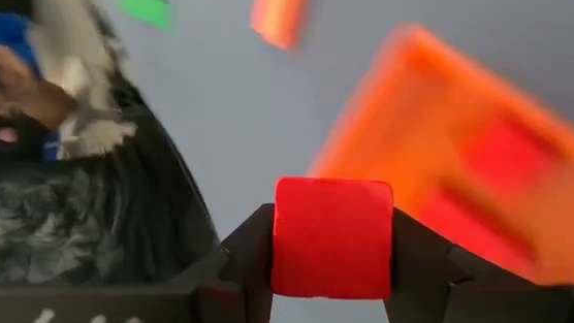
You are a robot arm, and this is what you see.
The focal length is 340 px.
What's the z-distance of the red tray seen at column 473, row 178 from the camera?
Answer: 179 mm
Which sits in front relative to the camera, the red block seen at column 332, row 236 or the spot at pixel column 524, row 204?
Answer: the red block seen at column 332, row 236
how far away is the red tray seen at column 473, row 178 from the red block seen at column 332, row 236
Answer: 132 mm
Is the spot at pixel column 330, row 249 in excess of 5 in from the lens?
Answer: no
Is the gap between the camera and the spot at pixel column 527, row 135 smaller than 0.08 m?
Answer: no
